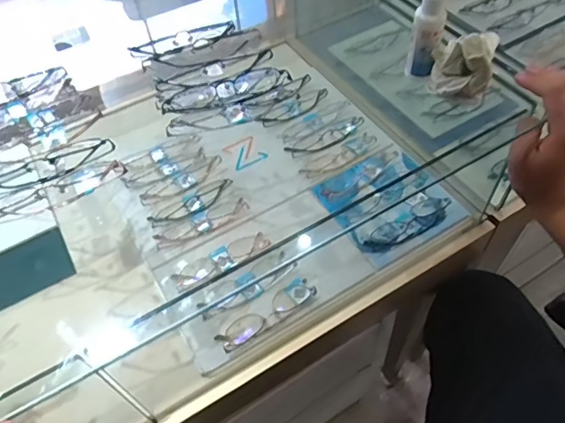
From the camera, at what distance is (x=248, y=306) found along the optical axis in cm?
59.2

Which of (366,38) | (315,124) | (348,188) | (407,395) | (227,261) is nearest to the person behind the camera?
(227,261)

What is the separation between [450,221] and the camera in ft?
2.175

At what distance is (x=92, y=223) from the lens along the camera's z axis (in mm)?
695

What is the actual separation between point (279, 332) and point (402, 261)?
0.627 ft

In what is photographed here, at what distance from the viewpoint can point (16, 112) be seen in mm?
519

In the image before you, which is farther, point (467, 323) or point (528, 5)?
point (528, 5)

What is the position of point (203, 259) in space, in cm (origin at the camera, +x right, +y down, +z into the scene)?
(-10.5, 6.3, 63.3)

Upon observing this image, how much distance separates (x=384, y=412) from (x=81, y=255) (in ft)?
2.674

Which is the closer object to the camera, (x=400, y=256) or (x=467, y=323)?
(x=400, y=256)

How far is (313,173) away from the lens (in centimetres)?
71.5

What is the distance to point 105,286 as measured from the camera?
2.090ft

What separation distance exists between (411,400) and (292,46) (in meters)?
0.882

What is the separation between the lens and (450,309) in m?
0.774

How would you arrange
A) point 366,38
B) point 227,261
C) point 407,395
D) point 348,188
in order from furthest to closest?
point 407,395, point 366,38, point 348,188, point 227,261

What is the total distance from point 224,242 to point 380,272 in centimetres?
21.0

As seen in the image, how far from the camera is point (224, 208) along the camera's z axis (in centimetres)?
68.1

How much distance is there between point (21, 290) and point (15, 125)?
25.4cm

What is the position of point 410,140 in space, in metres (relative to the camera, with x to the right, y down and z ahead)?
(0.205, -0.113, 0.757)

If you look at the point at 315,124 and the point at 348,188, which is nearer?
the point at 348,188

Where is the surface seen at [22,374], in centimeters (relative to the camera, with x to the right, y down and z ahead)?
(-31.1, 19.5, 57.1)

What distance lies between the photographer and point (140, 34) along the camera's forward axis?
8.685ft

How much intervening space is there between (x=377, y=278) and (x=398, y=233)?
0.237 feet
